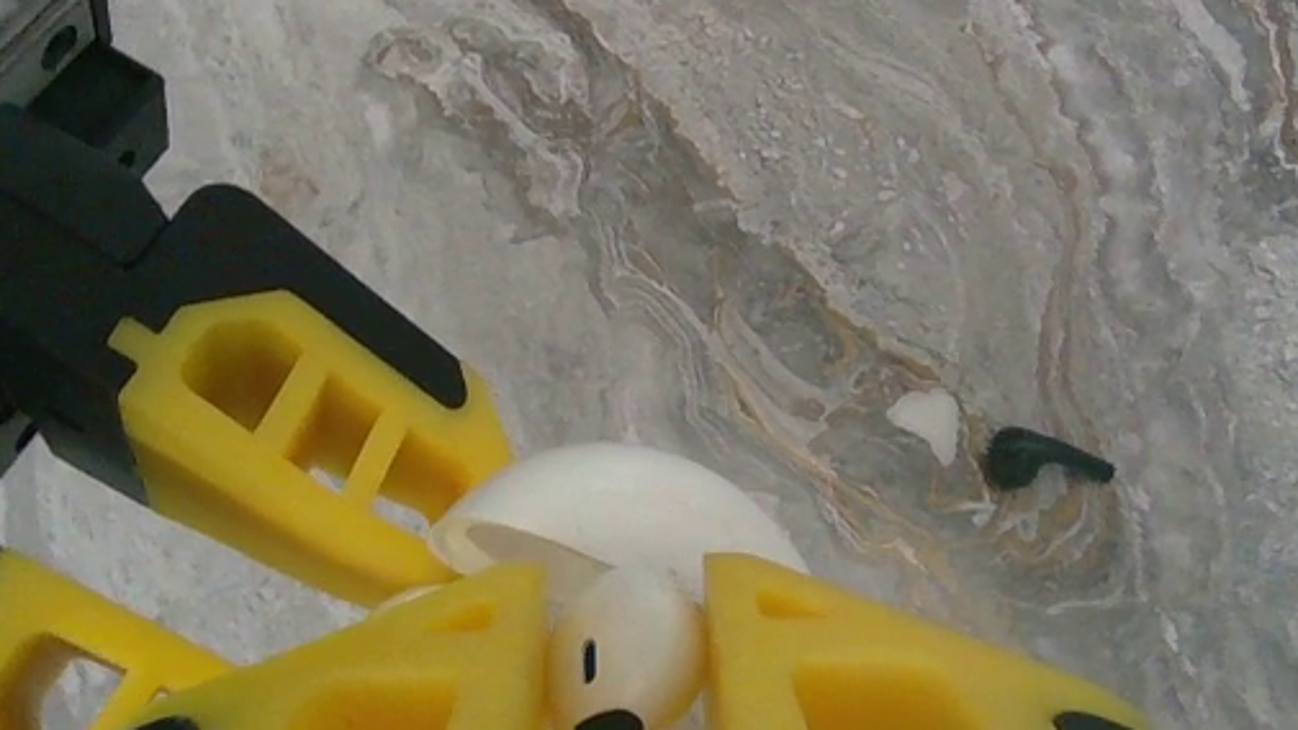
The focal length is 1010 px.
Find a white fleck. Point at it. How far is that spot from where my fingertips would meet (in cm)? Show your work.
Where the fingertips would meet: at (626, 612), depth ~ 9.3 cm
White fleck: at (929, 412), depth ~ 28.2 cm
Forward = object depth - fingertip depth = 28.2 - 9.3 = 18.9 cm
Right of the fingertips ~ 8.7 cm
Down from the fingertips ~ 1.5 cm
Straight-line distance = sqrt(forward**2 + right**2 + down**2) = sqrt(18.9**2 + 8.7**2 + 1.5**2) = 20.9 cm
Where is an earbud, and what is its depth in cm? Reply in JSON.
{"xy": [625, 643], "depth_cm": 8.2}
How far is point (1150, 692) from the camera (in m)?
0.246
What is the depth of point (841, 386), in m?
0.288
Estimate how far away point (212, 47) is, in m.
0.365
